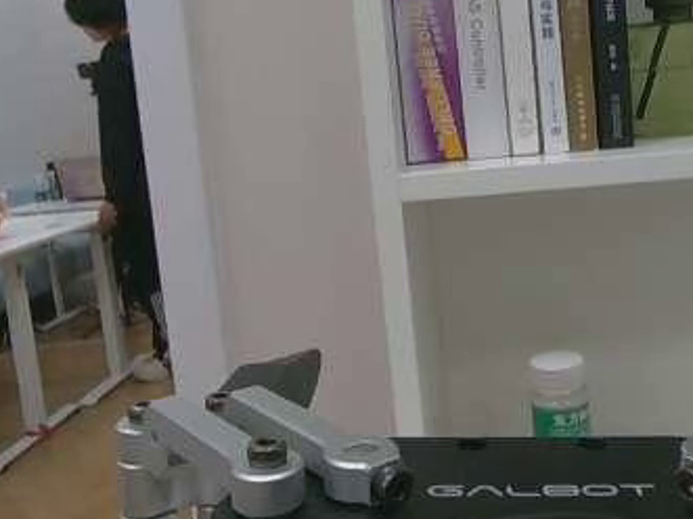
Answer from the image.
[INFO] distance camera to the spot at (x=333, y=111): 77.3cm
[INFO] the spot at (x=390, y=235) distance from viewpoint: 53.5cm
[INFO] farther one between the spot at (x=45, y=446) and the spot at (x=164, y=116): The spot at (x=45, y=446)
